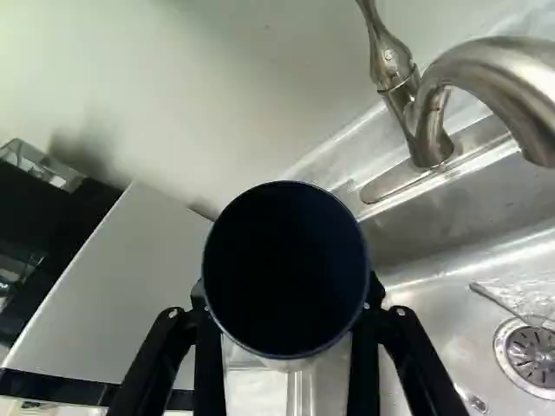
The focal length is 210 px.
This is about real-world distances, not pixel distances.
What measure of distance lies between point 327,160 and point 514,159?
0.918 feet

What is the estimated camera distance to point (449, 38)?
30.1 cm

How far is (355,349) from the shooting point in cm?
9.9

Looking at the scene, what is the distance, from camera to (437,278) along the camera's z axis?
0.419 m

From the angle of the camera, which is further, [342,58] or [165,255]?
[165,255]

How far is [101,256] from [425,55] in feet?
2.034

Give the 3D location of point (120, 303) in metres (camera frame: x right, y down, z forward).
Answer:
(-0.273, 0.145, 0.338)

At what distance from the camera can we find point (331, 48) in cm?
31.8

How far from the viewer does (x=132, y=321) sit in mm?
342

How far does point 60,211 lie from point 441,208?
0.652m

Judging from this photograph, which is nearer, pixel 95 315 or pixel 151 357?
pixel 151 357

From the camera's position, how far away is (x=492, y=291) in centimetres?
36.0

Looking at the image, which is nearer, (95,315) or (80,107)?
(95,315)

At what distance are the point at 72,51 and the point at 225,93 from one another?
0.849ft

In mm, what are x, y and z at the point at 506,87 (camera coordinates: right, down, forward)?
(119, -69, 107)

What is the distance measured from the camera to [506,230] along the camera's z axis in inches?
13.69

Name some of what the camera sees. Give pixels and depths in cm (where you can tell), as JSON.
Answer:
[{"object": "faucet", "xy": [431, 131], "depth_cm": 25.9}, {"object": "drain", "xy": [532, 352]}, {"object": "cup", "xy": [286, 268]}, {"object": "pale panel", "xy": [130, 287], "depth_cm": 35.8}]

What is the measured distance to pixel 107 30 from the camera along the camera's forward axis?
309mm
